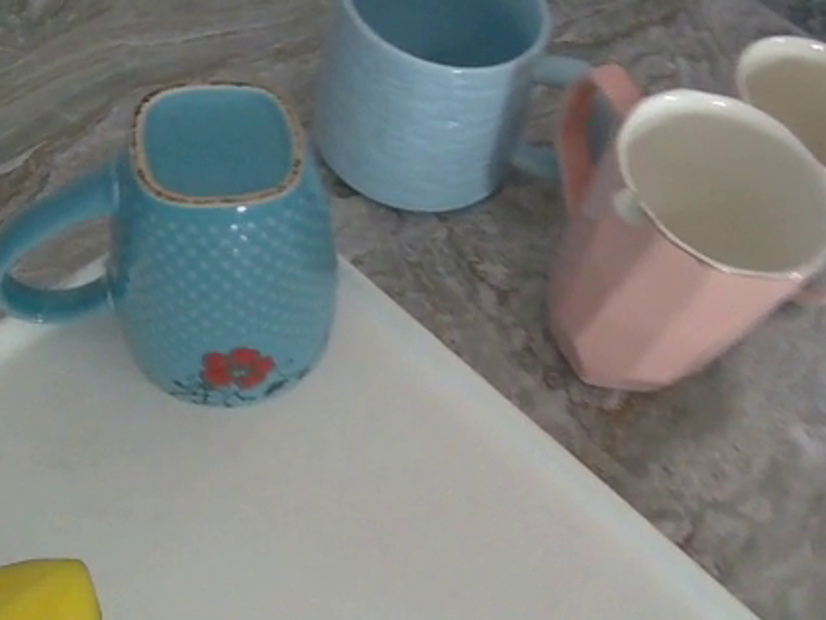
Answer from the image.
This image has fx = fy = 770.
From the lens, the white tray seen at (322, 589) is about 27.0 centimeters away.
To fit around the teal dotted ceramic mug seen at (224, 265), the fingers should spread 9.3 centimeters.
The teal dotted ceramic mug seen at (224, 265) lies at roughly 23.3 centimeters from the camera.
